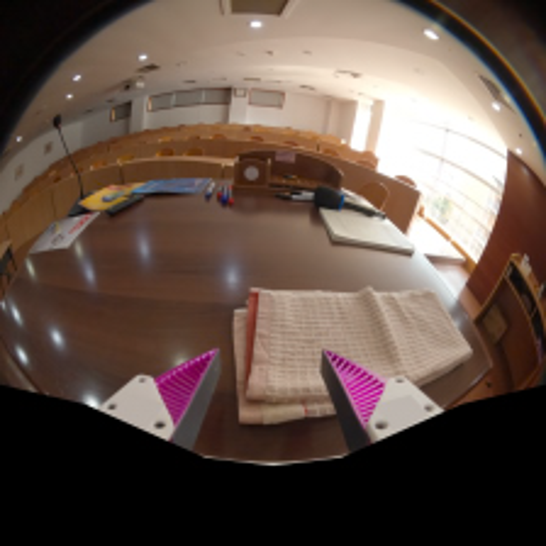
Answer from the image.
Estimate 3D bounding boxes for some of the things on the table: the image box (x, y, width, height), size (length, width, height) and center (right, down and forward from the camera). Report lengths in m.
1. beige folded towel: [234, 310, 100, 114], [0.173, 0.078, 0.025], [-0.022, 0.104, 0.209] m

